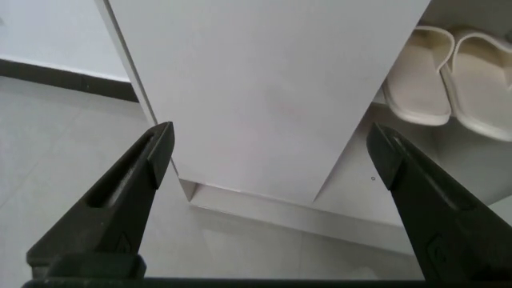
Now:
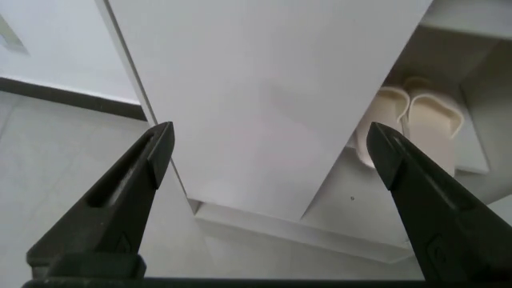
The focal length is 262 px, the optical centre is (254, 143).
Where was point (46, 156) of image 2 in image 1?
[25, 140]
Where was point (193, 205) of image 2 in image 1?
[187, 188]
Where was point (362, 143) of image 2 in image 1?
[395, 97]
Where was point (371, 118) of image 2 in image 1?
[402, 70]
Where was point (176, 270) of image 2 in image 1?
[167, 266]
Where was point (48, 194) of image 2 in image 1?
[24, 182]
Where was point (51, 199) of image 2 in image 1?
[28, 187]
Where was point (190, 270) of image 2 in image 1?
[183, 265]
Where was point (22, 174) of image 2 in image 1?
out of view
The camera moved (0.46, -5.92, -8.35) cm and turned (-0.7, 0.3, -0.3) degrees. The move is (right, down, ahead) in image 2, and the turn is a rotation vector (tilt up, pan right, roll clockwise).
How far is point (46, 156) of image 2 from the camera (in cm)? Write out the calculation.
Same point in image 1: (25, 140)
Lens distortion: small
Corrected for the turn = (25, 140) rotated by (0.7, -0.3, 0.3) degrees = (23, 136)
Disparity in x = 23 - 46 = -23 px
Pixels from centre = 23 - 254 = -231 px
Depth = (focal length · move right - pixels from centre · move ahead) / disparity = (262 · 0.46 - (-231) · (-8.35)) / (-23) = (120.52 - 1928.85) / (-23) = -1808.33 / (-23) = 78.6 cm
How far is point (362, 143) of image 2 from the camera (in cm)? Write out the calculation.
Same point in image 1: (395, 97)
Lens distortion: small
Corrected for the turn = (395, 97) rotated by (0.7, -0.3, 0.3) degrees = (394, 95)
Disparity in y = 95 - 143 = -48 px
Pixels from centre = 95 - 143 = -48 px
Depth = (focal length · move down - pixels from centre · move ahead) / disparity = (262 · (-5.92) - (-48) · (-8.35)) / (-48) = (-1551.04 - 400.8) / (-48) = -1951.84 / (-48) = 40.7 cm
